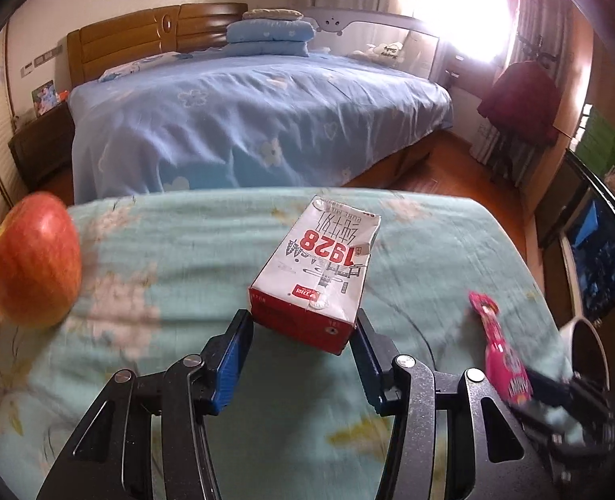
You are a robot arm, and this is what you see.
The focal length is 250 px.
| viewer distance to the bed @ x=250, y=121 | 11.3in |
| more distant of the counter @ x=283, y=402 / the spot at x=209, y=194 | the spot at x=209, y=194 |
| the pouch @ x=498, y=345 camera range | 4.6in |
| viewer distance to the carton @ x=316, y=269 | 4.6in |
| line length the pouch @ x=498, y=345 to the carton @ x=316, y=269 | 5.2in |
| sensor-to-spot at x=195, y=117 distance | 9.7in |
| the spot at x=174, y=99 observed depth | 9.5in |
